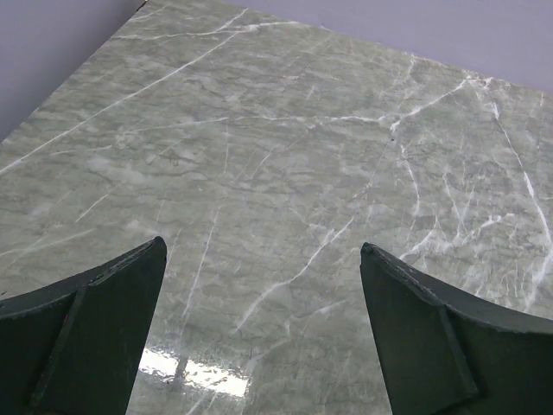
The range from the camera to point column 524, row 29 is 15.5 inches.
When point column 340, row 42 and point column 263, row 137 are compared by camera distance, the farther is point column 340, row 42.
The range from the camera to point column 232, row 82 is 13.9 inches.
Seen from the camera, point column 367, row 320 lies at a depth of 9.2 inches.
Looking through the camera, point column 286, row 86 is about 14.3 inches away.
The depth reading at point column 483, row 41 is 16.3 inches.
